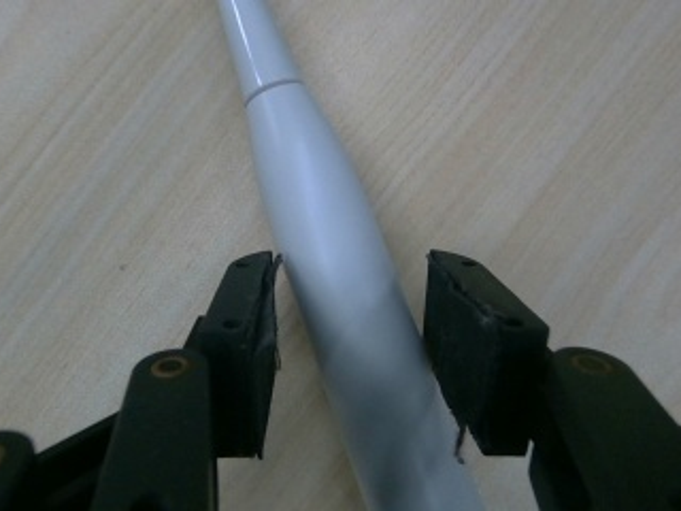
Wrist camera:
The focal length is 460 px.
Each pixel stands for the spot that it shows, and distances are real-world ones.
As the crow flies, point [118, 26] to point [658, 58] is 143 millimeters.
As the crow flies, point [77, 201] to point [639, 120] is 149 millimeters.
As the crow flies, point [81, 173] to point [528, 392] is 118 millimeters.
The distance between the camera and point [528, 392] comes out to 71 millimeters.
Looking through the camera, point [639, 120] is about 122 millimeters away.
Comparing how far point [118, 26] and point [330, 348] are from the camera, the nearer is point [330, 348].
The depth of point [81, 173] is 121 millimeters.
